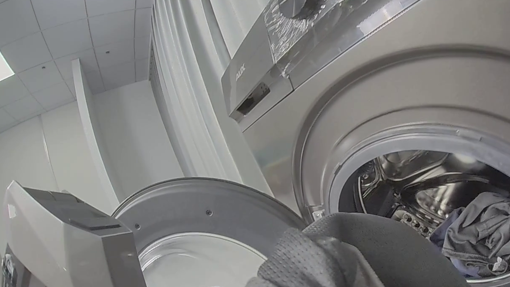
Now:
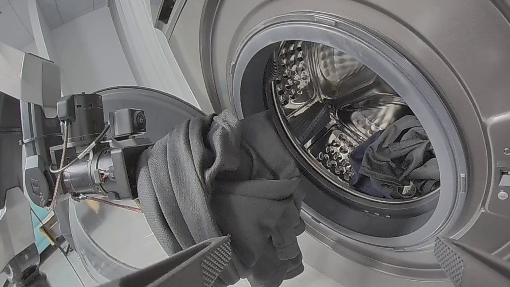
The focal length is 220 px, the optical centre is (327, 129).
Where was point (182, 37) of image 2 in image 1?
[270, 132]
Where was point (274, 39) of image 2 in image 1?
[402, 147]
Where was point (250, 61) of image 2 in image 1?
[363, 164]
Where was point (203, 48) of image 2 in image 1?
[297, 146]
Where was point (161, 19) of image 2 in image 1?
[240, 110]
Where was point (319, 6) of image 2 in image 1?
[458, 120]
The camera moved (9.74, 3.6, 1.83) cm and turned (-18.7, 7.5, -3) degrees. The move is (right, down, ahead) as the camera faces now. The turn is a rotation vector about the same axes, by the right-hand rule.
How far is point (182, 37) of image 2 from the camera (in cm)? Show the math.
Same point in image 1: (270, 132)
Lens distortion: too large to triangulate
Depth by eye ≈ 31.3 cm
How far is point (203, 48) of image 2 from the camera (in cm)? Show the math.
Same point in image 1: (297, 146)
Lens distortion: too large to triangulate
Depth by eye ≈ 28.5 cm
